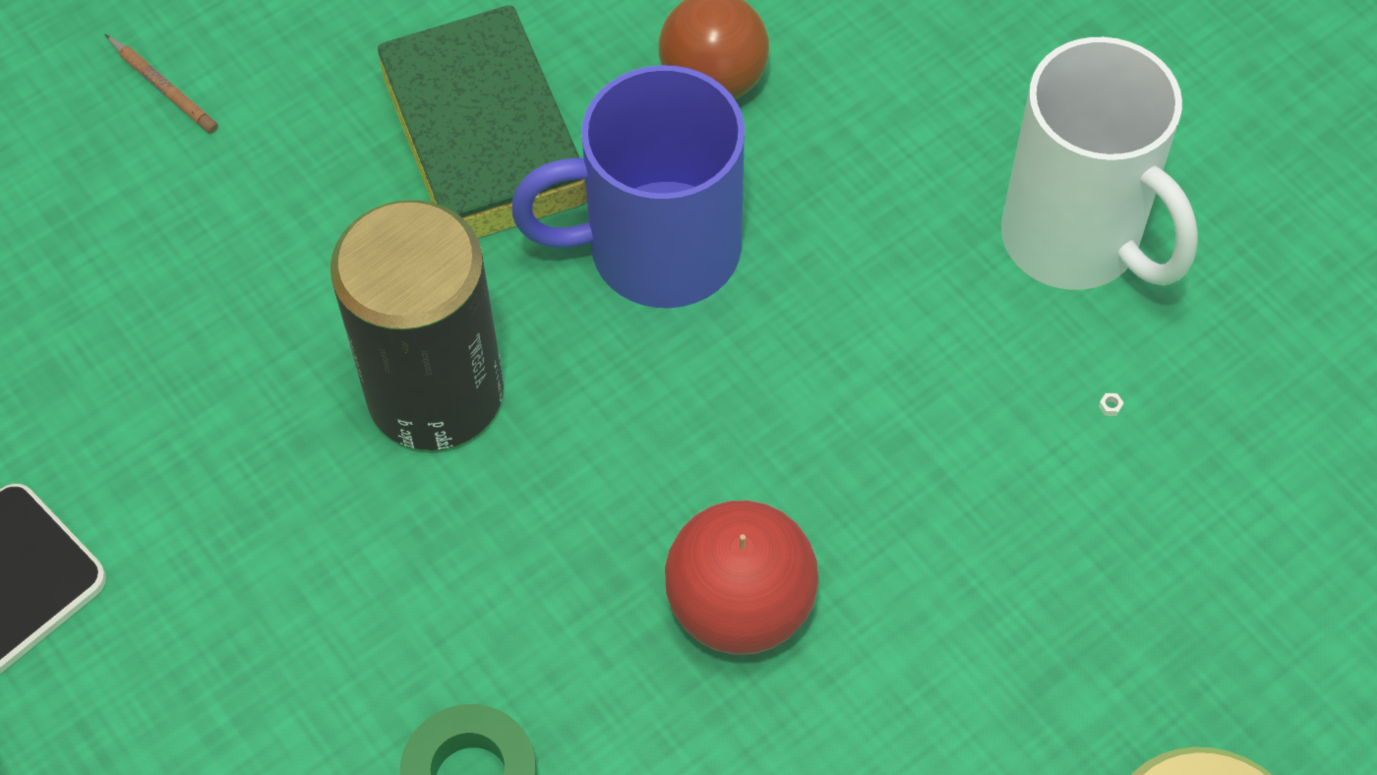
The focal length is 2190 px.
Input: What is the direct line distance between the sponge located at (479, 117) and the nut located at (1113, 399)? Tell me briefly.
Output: Somewhere around 343 millimeters.
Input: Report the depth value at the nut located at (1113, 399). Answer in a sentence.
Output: It's 1049 millimeters away.
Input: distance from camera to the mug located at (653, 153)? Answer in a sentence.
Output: The camera is 1088 millimeters from the mug located at (653, 153).
